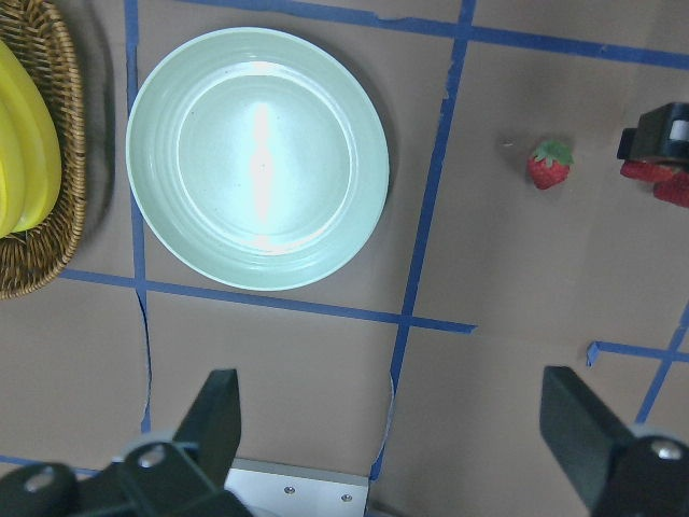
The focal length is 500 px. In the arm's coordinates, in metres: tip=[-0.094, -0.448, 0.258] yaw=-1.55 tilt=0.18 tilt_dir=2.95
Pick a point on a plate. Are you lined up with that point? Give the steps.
Plate: pixel (259, 169)
Going straight down, the gripper lands at: (386, 192)
Gap right in the picture ≈ -0.098 m
Gap up in the picture ≈ 0.016 m
Picture right, in the arm's axes = (cos(yaw), sin(yaw)) = (cos(-1.55), sin(-1.55)) = (0.021, -1.000)
Picture up, in the arm's axes = (-sin(yaw), cos(yaw)) = (1.000, 0.021)
Move = gap right × picture right + gap up × picture up = -0.098 × (0.021, -1.000) + 0.016 × (1.000, 0.021) = (0.014, 0.098) m
Goal = tip + move = (-0.094, -0.448) + (0.014, 0.098) = (-0.080, -0.350) m
Distance to move = √(0.014² + 0.098²) = 0.099 m
Lined up (within 0.02 m)? 0.099 ≥ 0.02, so no
